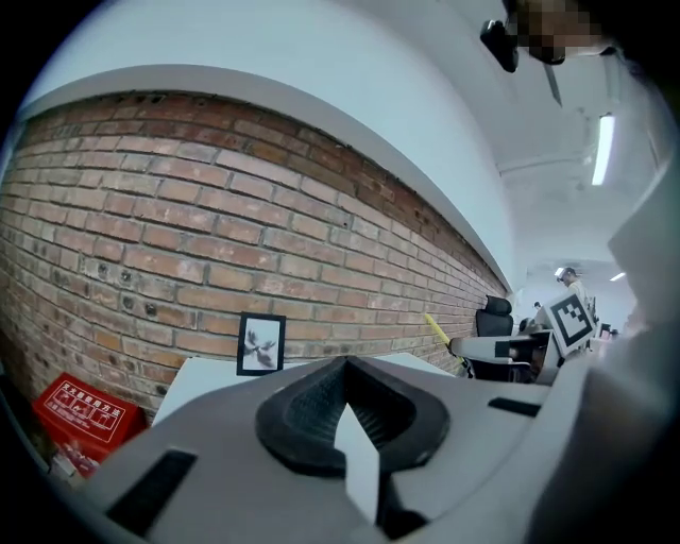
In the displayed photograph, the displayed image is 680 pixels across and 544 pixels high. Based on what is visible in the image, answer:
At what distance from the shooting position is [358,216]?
506mm

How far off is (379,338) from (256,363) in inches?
17.09

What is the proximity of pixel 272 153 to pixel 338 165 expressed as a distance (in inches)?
8.09

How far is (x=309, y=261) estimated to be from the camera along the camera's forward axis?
437 mm

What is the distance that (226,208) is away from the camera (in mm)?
324

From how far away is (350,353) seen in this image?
1.698 ft

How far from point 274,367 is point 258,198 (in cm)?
42.4

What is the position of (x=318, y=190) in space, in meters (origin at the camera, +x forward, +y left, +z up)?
(0.435, 0.068, 0.243)

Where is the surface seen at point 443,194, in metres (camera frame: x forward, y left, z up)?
(0.535, -0.403, 0.312)

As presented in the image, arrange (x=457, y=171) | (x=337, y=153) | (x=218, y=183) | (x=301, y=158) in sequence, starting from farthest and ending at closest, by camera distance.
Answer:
(x=457, y=171), (x=337, y=153), (x=301, y=158), (x=218, y=183)

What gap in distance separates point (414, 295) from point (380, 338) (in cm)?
24.7

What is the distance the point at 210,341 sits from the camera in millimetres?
315

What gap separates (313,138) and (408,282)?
2.077 ft

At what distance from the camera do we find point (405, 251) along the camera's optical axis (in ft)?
2.050

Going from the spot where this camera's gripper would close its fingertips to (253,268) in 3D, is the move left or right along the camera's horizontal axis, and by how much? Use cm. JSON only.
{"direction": "left", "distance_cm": 22.5}

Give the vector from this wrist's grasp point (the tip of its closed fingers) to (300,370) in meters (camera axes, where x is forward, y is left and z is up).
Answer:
(-0.024, 0.033, -0.005)

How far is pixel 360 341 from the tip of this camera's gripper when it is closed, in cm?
47.0

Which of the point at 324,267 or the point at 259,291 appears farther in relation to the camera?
the point at 324,267

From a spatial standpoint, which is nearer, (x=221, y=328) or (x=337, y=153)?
(x=221, y=328)

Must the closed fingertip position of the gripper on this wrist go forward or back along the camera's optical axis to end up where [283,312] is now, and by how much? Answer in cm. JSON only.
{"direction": "forward", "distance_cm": 29.6}

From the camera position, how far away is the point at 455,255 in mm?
867

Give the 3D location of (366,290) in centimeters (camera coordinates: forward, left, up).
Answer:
(53.6, -8.2, -5.8)

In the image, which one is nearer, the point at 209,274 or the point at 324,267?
the point at 209,274

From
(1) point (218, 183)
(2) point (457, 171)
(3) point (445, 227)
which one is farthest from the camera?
(3) point (445, 227)

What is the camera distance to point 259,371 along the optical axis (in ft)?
1.053

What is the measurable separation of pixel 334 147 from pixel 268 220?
13.07 inches

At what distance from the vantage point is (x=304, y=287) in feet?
1.419
